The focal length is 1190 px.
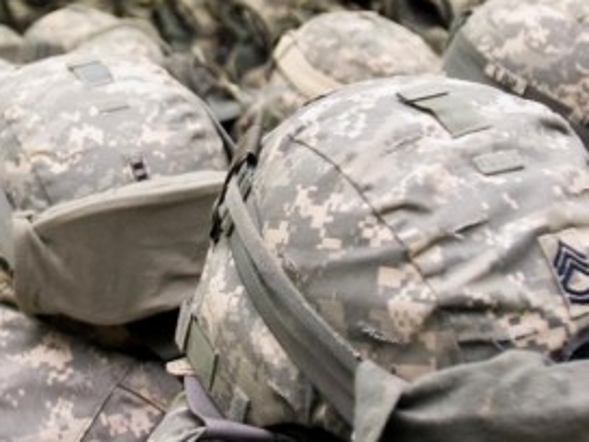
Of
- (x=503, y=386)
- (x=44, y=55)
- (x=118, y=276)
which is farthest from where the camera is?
(x=44, y=55)

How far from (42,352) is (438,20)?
2.62 m

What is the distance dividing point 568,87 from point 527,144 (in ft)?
2.31

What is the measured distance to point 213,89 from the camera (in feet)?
8.40

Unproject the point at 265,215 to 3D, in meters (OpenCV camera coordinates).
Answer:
(-0.03, -0.01, 1.17)

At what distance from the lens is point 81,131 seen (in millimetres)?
1577

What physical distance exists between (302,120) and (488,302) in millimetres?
283

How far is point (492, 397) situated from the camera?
959 mm

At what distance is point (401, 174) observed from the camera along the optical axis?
1094mm

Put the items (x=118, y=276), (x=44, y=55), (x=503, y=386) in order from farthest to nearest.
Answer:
(x=44, y=55)
(x=118, y=276)
(x=503, y=386)

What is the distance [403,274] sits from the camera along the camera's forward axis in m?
1.07

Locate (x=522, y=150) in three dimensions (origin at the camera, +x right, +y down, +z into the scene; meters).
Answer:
(0.21, -0.07, 1.14)

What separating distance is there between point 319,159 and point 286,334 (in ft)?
0.56

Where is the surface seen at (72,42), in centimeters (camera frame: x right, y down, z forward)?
(-59, -47, 310)

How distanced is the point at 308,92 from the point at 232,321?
1120 millimetres

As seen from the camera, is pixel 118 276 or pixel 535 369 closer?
pixel 535 369

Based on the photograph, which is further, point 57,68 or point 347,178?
point 57,68

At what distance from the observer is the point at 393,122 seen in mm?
1141

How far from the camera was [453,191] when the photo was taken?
108 centimetres

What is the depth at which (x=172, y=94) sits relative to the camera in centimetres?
167

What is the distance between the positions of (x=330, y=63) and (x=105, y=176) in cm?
82

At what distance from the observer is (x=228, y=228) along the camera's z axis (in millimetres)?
1229

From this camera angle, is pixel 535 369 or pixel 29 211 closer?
pixel 535 369
